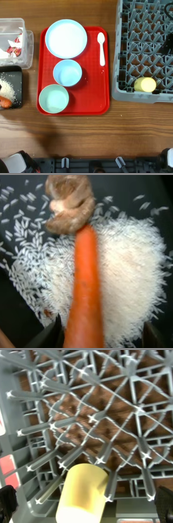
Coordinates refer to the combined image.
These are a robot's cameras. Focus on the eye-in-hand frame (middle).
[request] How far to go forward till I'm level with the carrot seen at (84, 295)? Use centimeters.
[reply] About 3.3 centimeters, forward only.
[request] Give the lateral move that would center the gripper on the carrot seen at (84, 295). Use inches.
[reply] 0.5 inches to the left or so.
